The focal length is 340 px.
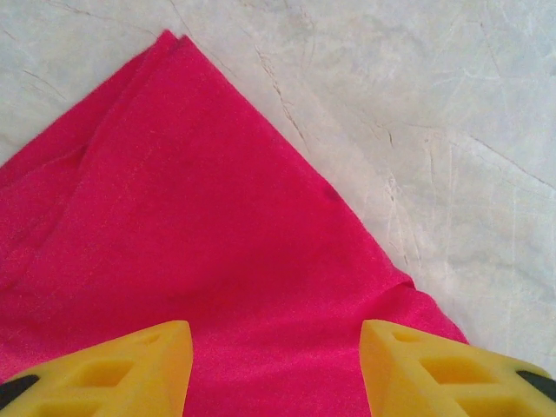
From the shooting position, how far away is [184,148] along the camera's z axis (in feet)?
0.44

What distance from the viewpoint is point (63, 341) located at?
142 millimetres

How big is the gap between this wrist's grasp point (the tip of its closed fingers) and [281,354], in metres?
0.07

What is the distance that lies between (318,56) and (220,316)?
12.0cm

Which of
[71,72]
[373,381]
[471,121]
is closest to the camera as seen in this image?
[373,381]

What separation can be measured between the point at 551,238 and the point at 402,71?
12.0 centimetres

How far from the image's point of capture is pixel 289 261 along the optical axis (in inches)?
5.97

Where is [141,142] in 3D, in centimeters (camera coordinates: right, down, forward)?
(-5.1, -2.6, 13.1)

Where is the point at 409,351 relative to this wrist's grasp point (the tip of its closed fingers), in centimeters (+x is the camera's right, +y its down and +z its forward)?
(2.8, -0.5, -2.1)

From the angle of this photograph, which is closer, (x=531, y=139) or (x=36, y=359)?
(x=36, y=359)

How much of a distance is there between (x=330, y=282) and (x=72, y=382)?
11.2cm

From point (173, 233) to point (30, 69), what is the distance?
0.08 meters

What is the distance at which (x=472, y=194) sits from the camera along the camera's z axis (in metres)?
0.16

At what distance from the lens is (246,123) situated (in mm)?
136

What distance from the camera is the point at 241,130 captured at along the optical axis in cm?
13.7

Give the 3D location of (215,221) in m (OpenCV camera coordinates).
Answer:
(-0.024, 0.005, 0.144)

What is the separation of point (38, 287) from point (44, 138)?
6.0cm

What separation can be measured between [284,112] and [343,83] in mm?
28

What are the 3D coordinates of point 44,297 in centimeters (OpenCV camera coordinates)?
(-9.3, 3.6, 13.8)

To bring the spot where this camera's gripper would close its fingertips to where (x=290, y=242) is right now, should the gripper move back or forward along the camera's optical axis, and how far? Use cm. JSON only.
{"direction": "forward", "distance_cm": 5.7}

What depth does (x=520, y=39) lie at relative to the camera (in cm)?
15.2

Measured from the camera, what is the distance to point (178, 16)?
0.423 ft

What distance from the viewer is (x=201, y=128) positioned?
13.4 centimetres

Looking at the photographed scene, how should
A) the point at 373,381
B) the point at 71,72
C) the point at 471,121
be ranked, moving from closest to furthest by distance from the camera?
the point at 373,381 < the point at 71,72 < the point at 471,121

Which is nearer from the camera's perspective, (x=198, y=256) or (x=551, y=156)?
(x=198, y=256)

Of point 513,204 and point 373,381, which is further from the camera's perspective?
point 513,204

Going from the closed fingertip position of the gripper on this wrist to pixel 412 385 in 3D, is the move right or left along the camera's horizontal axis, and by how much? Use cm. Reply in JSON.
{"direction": "right", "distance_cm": 2.5}
